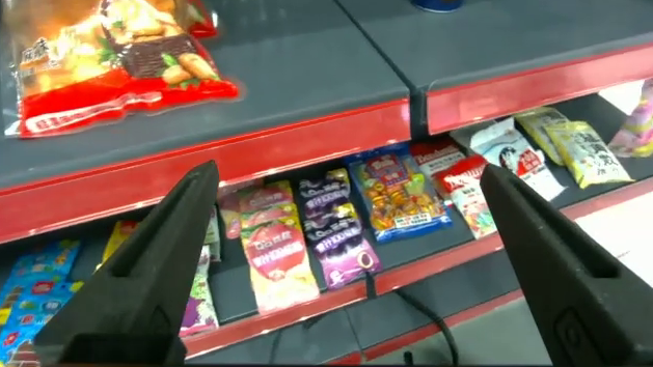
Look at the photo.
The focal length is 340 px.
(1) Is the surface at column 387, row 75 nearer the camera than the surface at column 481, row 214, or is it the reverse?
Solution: the surface at column 387, row 75
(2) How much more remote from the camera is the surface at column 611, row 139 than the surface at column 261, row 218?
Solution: around 8 inches
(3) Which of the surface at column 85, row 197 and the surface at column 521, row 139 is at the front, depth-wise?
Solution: the surface at column 85, row 197
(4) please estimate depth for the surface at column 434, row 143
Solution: around 33 inches
